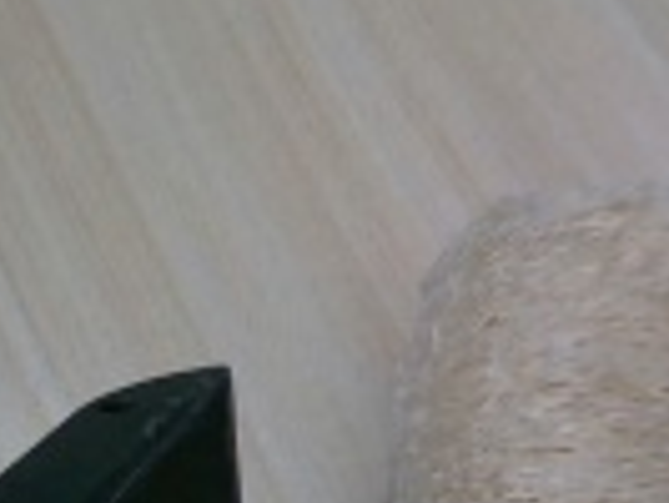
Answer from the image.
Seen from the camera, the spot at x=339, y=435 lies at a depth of 14.9 centimetres.
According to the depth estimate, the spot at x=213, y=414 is 8.9 centimetres from the camera.
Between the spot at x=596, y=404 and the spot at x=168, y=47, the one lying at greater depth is the spot at x=168, y=47.
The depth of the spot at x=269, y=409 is 15.4 centimetres.
